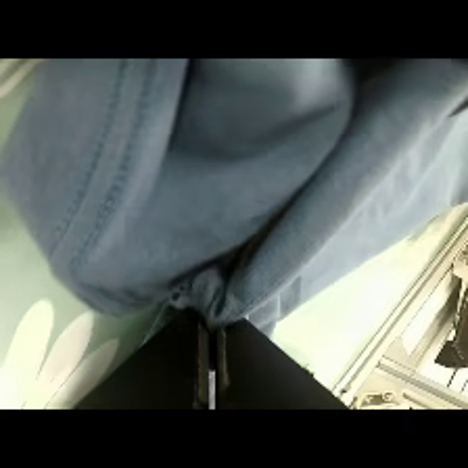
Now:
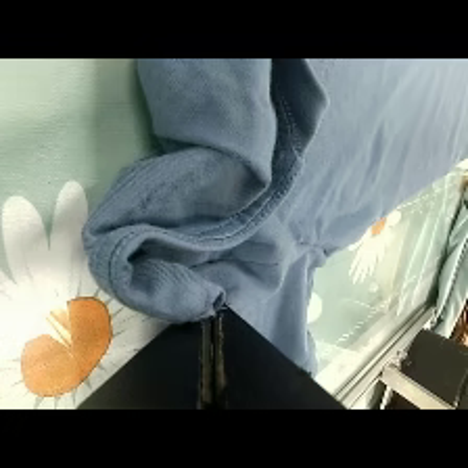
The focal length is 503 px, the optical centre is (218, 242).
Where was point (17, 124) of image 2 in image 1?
out of view
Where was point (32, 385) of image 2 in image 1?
out of view
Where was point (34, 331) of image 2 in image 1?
out of view
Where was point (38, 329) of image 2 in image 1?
out of view
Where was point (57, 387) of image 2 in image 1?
out of view
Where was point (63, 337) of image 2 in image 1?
out of view
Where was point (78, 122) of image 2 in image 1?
out of view
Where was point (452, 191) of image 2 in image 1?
out of view
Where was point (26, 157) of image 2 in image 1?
out of view
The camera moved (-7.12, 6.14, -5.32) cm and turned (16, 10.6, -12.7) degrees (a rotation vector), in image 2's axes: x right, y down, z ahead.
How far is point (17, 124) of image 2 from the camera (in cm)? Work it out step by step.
Match in image 1: out of view, so can't triangulate
Depth by eye ~ 14.1 cm
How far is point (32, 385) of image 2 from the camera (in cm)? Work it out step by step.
Match in image 1: out of view, so can't triangulate
Depth by eye ~ 17.5 cm
